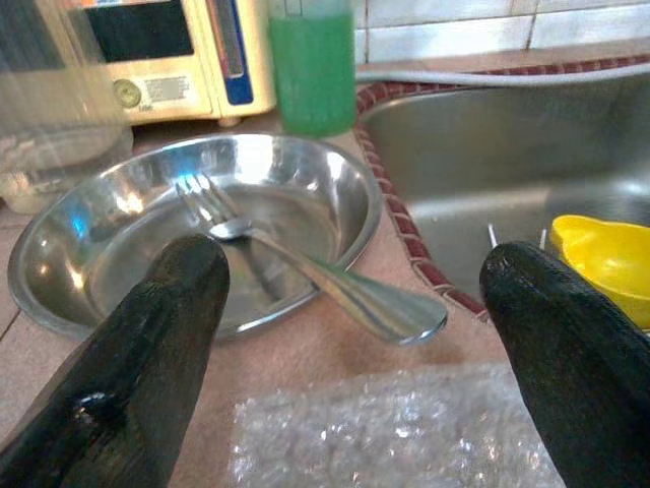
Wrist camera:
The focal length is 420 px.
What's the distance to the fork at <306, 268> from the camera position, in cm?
Around 17.8 centimeters

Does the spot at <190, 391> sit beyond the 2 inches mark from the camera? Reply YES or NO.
YES

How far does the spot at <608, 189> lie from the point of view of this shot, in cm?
Around 47.6 centimeters

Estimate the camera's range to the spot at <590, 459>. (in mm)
Around 65 millimeters

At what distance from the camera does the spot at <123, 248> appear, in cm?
Around 22.0 centimeters

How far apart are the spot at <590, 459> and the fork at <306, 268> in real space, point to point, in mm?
Around 126 millimeters

